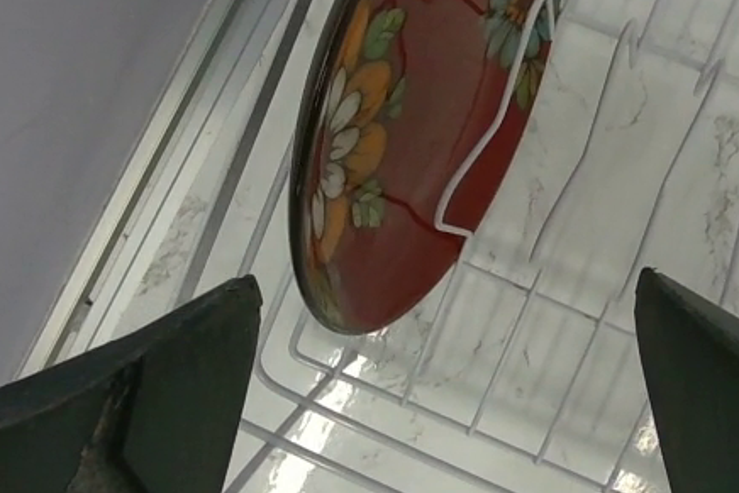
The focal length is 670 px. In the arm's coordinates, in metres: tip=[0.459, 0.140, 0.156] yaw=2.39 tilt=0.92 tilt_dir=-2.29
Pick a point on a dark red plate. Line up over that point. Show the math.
Dark red plate: at (405, 82)
Where the gripper would land: (466, 262)
Offset right in the picture: about -0.012 m
Offset up in the picture: about 0.056 m
Picture right, in the arm's axes = (cos(yaw), sin(yaw)) = (cos(2.39), sin(2.39)) = (-0.731, 0.683)
Picture up, in the arm's axes = (-sin(yaw), cos(yaw)) = (-0.683, -0.731)
Move = offset right * picture right + offset up * picture up = -0.012 * (-0.731, 0.683) + 0.056 * (-0.683, -0.731) = (-0.029, -0.049) m
Target = tip + move = (0.459, 0.140) + (-0.029, -0.049) = (0.430, 0.091) m
Length of the move = sqrt((-0.029)^2 + (-0.049)^2) = 0.057 m
Lined up already (within 0.02 m)? 0.057 >= 0.02, so no
